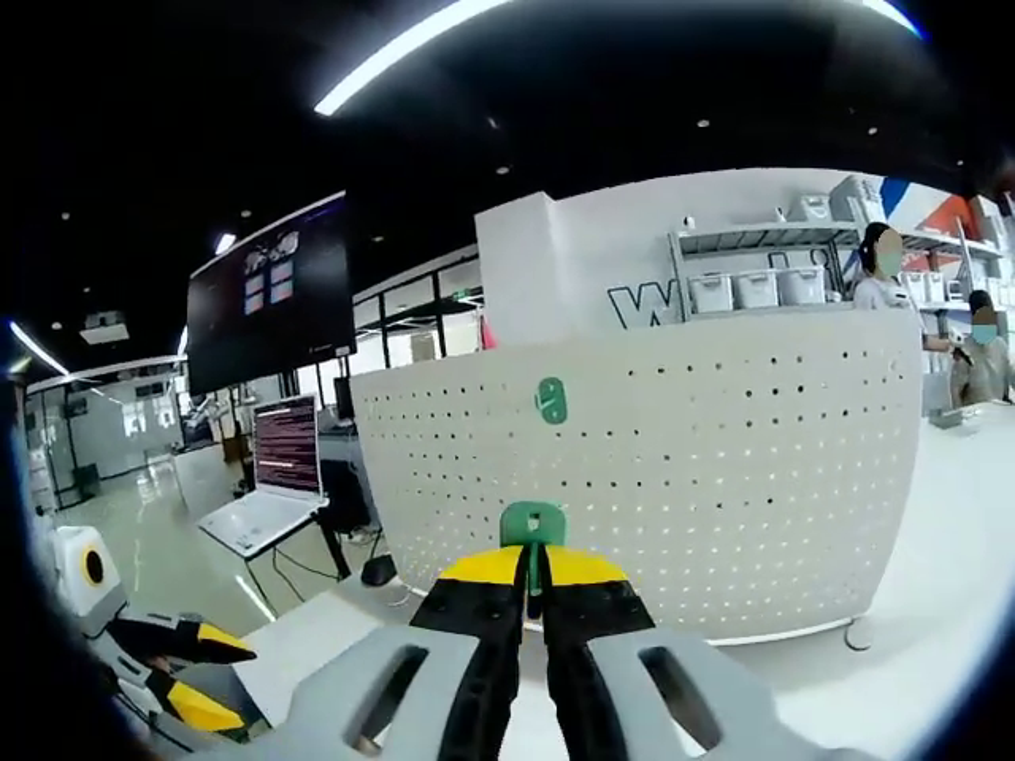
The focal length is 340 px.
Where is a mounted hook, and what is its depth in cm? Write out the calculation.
Position in the image: (551, 400)
Opposite edges: (551, 378), (551, 424)
Apparent size = 424 - 378 = 46 px
Physical size ≈ 4.4 cm
Distance = focal length · physical size / apparent size = 340 · 4.4 / 46 = 32.5 cm
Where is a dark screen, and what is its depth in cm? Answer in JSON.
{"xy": [270, 294], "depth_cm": 54.5}
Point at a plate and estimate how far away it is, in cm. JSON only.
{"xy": [714, 460], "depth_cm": 25.9}
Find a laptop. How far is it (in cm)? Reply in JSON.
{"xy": [262, 516], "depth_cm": 53.9}
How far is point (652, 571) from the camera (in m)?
0.296
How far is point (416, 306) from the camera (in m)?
4.243
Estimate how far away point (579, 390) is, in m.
0.305
